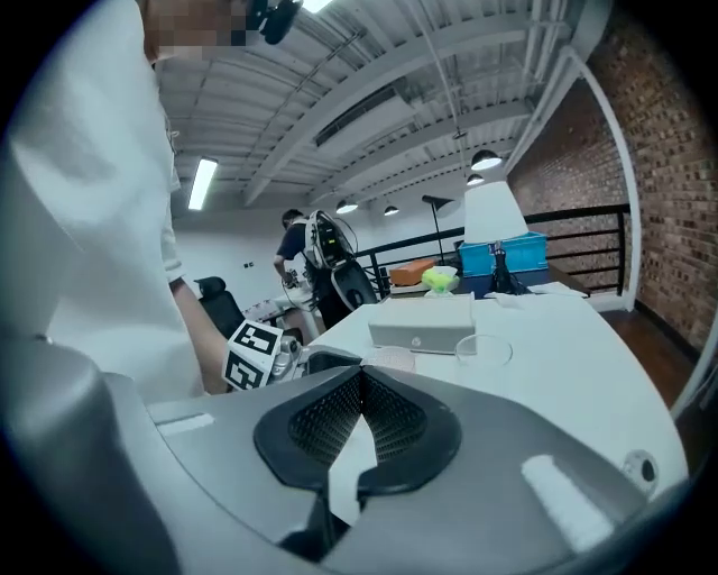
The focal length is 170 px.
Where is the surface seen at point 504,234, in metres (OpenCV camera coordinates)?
(0.415, -0.141, 0.396)

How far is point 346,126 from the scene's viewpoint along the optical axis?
6.102 feet

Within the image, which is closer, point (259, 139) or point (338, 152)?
point (259, 139)

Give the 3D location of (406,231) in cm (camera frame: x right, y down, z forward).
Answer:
(157.9, -175.1, 560.8)

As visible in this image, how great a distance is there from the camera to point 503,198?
384 millimetres

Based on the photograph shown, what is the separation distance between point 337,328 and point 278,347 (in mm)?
409

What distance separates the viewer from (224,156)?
6.153 feet

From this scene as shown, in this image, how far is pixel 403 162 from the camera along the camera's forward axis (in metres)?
3.981

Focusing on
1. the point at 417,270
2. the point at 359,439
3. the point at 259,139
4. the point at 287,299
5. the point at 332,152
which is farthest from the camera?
the point at 332,152

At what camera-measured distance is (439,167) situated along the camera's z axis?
13.483 feet

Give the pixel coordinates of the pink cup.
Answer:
[393,357]

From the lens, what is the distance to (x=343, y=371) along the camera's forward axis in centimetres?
10.0

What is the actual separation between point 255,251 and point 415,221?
15.867ft

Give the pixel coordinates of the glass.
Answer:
(481, 348)

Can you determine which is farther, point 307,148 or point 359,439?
point 307,148

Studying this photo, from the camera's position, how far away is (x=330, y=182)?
13.411ft

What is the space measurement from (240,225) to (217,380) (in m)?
4.155

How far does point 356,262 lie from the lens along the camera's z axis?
1.287 m

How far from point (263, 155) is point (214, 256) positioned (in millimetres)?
2156
